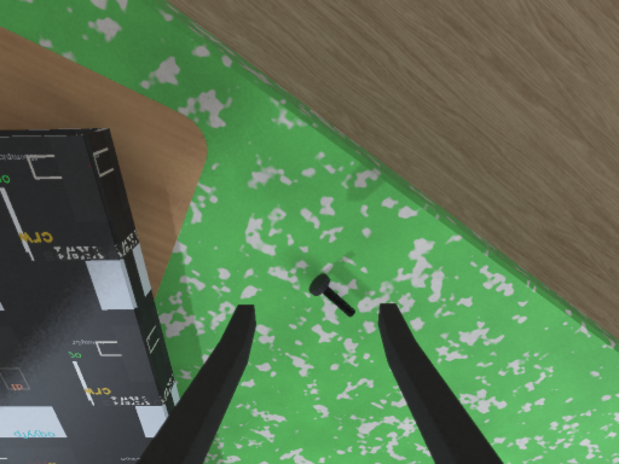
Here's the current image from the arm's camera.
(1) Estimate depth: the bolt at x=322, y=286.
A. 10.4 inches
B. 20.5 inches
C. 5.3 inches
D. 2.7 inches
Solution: C. 5.3 inches
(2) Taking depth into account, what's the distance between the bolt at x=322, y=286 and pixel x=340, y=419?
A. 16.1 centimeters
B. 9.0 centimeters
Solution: B. 9.0 centimeters
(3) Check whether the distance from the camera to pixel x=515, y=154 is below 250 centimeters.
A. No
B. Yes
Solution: B. Yes
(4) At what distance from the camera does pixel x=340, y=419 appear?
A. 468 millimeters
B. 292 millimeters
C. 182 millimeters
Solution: C. 182 millimeters
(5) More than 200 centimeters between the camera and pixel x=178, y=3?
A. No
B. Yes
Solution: A. No
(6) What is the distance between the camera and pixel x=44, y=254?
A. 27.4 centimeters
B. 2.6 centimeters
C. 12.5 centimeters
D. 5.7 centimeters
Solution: C. 12.5 centimeters
